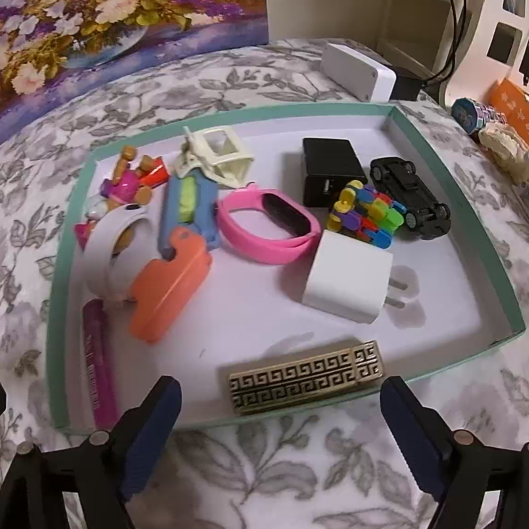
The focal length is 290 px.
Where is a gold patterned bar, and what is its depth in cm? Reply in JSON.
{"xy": [306, 379], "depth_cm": 13.9}
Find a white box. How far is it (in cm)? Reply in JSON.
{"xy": [357, 72], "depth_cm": 24.1}
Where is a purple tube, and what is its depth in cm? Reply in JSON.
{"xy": [99, 355], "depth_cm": 14.5}
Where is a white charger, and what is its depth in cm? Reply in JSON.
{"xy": [347, 281], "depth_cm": 14.5}
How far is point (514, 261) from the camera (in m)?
0.186
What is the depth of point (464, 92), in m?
0.262
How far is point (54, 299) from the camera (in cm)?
14.4
